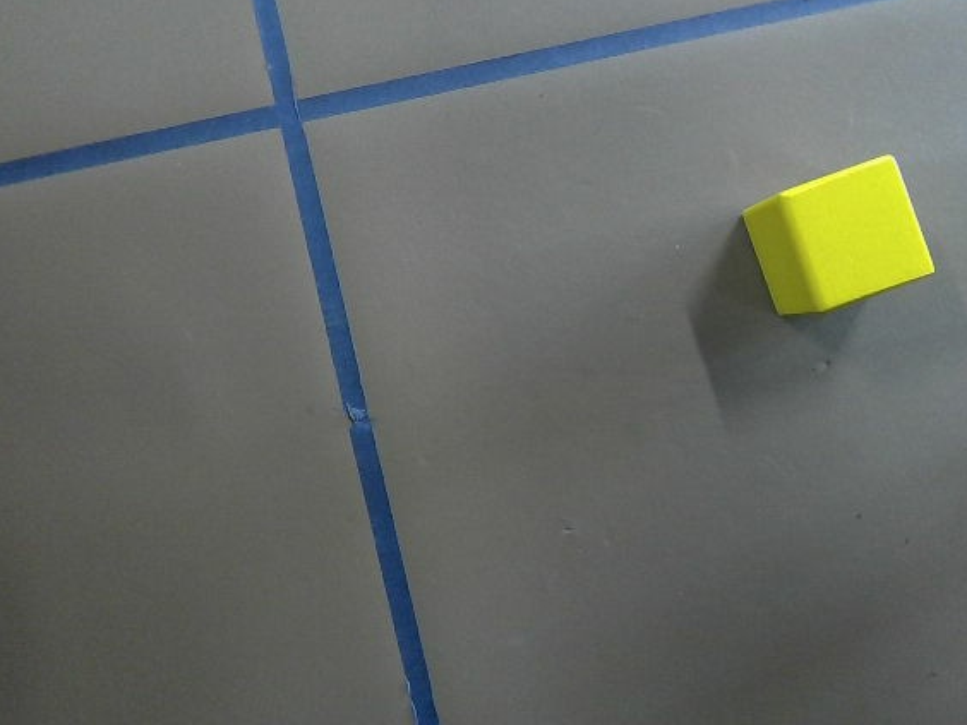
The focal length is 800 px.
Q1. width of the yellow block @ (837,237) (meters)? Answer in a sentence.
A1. The width of the yellow block @ (837,237) is 0.061m.

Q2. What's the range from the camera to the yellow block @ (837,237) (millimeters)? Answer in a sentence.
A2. The estimated depth of the yellow block @ (837,237) from the camera is 305mm.

